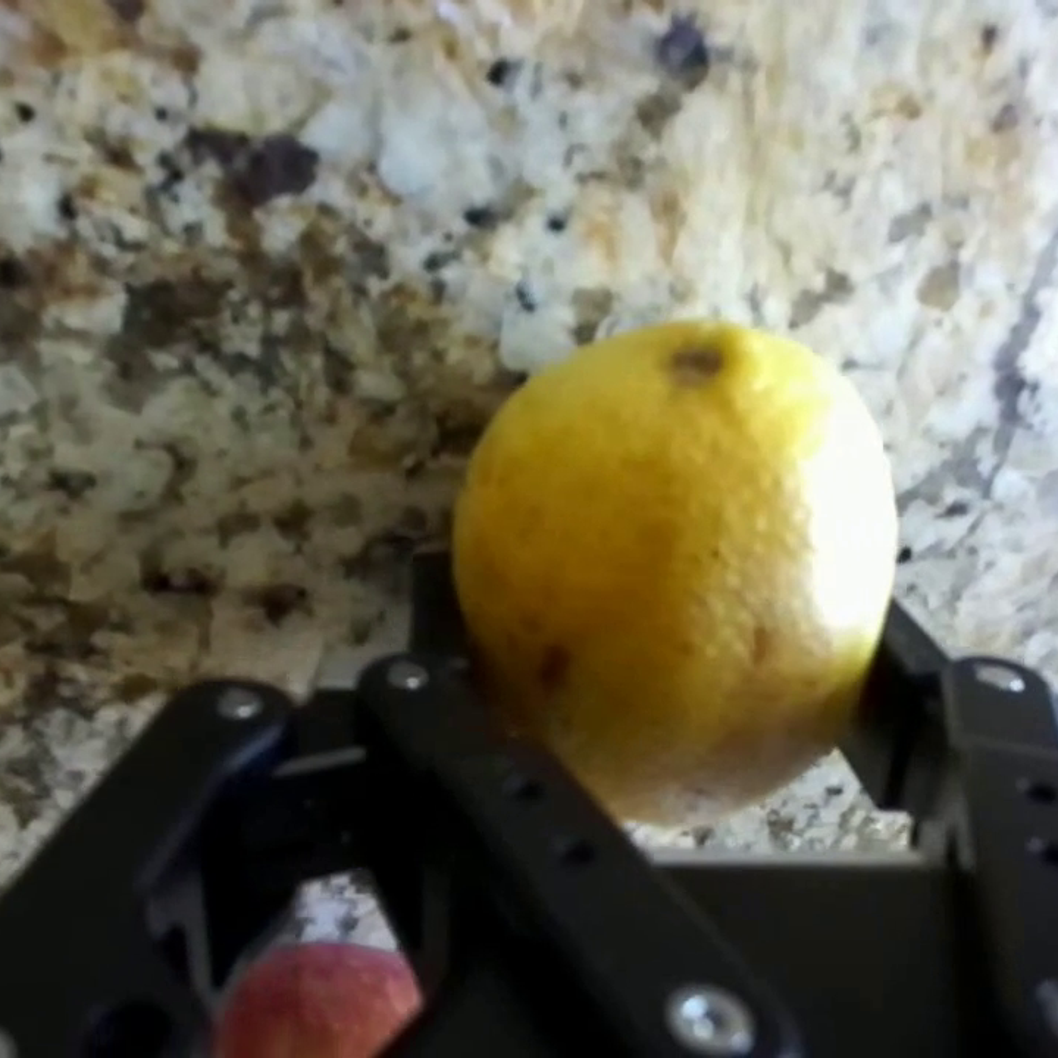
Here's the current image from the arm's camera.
**Question:** Planning a pinch grasp: is the lemon narrower than the 4 cm finger gap? Yes or no?
**Answer:** no

**Question:** distance from camera to the lemon in cm?
**Answer:** 12.4 cm

